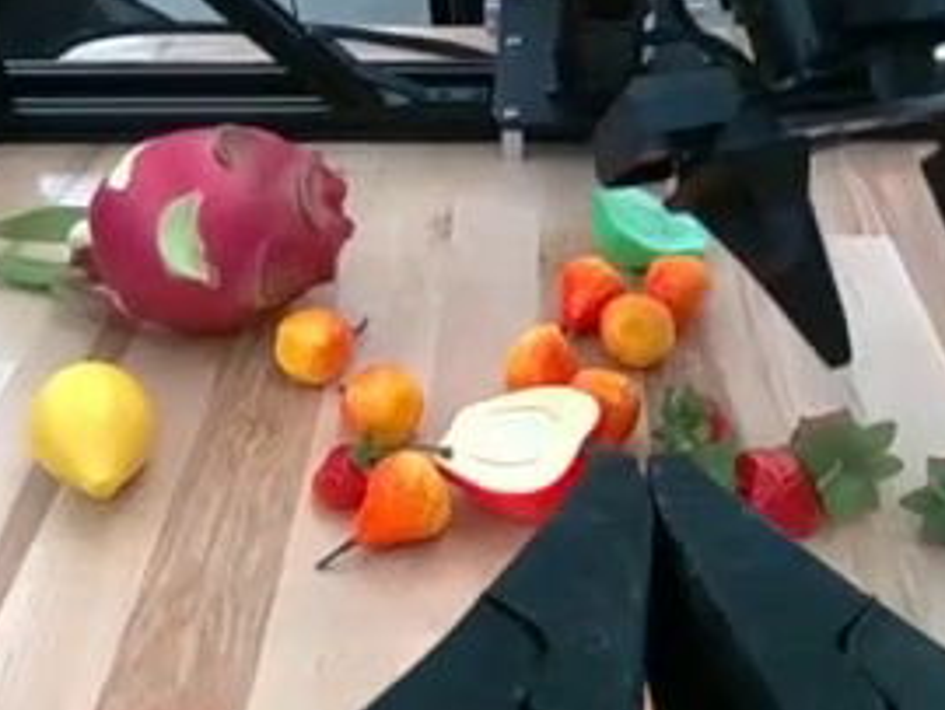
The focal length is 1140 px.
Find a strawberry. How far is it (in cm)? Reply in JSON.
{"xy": [764, 463], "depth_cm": 39.7}
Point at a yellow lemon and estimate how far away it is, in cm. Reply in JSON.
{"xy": [89, 410], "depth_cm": 40.3}
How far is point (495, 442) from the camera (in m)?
0.40
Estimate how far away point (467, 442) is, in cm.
40.4
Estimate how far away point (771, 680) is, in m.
0.06
